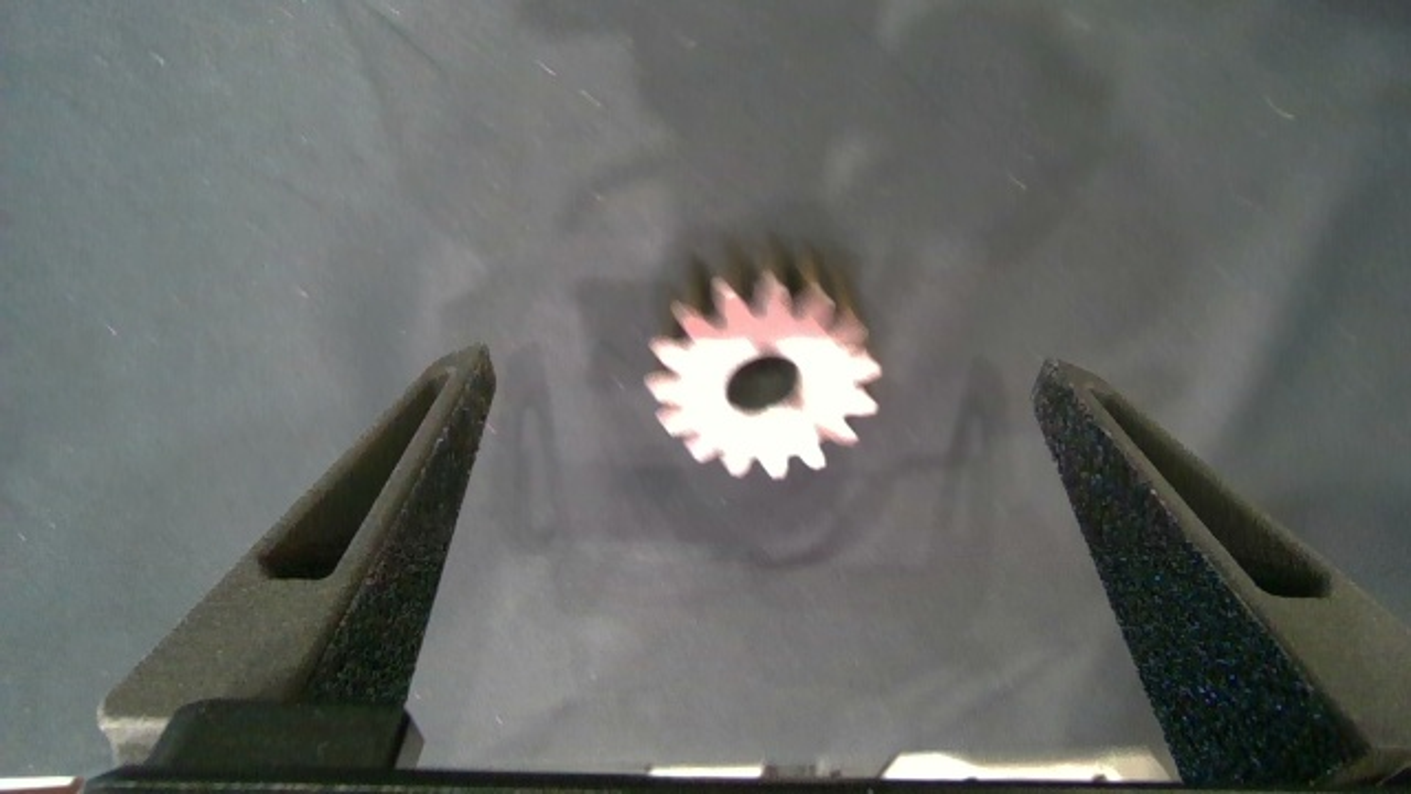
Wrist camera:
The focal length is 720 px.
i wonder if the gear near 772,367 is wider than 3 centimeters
Yep.
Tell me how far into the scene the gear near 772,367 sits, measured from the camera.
13 centimeters.
